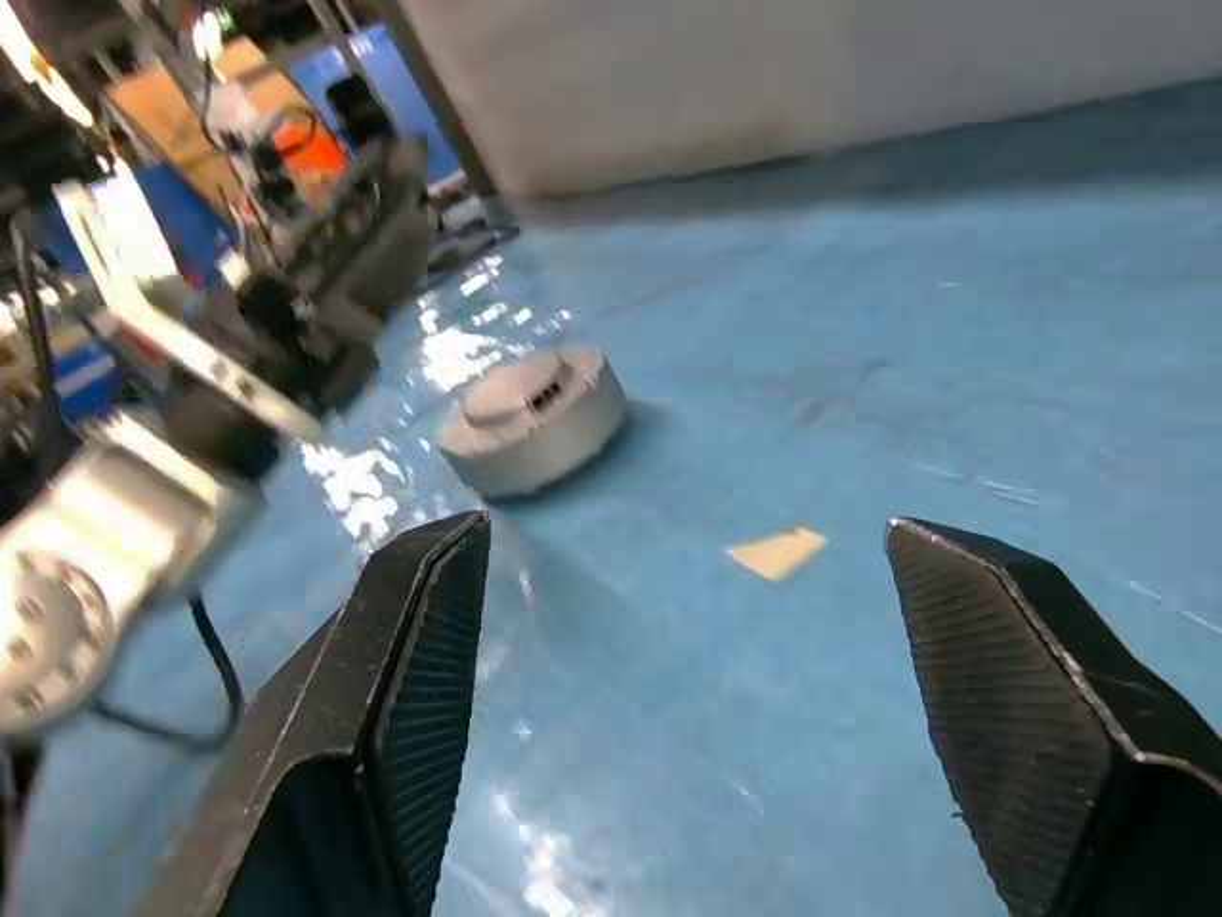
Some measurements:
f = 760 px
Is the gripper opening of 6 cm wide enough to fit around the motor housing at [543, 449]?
no
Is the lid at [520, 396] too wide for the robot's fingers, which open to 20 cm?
no
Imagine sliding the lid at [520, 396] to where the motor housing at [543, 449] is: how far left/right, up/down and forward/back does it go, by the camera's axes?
right by 1.2 cm, down by 2.6 cm, back by 1.5 cm
